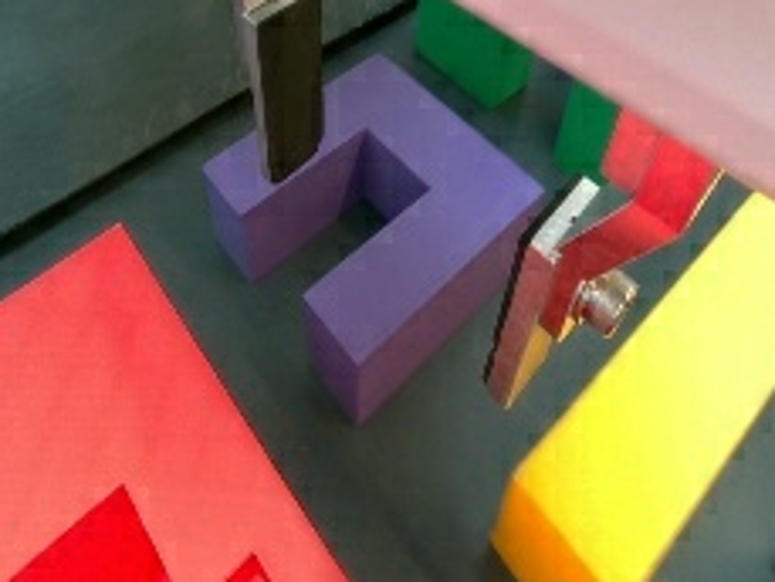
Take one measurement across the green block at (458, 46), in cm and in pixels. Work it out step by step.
Real size ≈ 6.4 cm
Edge pixels: (418, 21), (521, 86)
Size in the image = sqrt((521 - 418)^2 + (86 - 21)^2) = 122 px
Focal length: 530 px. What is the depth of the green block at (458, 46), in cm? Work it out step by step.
Depth = focal length * real size / size in the image = 530 * 6.4 / 122 = 27.8 cm
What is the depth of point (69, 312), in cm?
15.1
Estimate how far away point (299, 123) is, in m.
0.164
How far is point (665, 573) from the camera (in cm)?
17.2
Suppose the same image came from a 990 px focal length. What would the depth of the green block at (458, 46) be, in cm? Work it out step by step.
Depth = focal length * real size / size in the image = 990 * 6.4 / 122 = 51.9 cm
